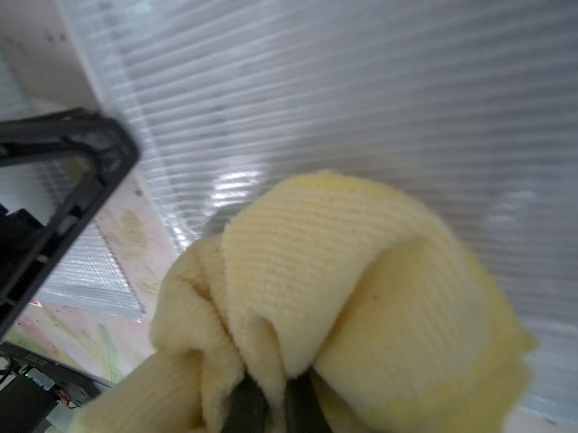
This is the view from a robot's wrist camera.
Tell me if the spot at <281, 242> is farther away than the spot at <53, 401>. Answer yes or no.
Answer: no
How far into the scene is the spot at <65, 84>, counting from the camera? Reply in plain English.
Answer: Looks like 3.3 in.
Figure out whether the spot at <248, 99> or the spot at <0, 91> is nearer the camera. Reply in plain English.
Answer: The nearer one is the spot at <248, 99>.
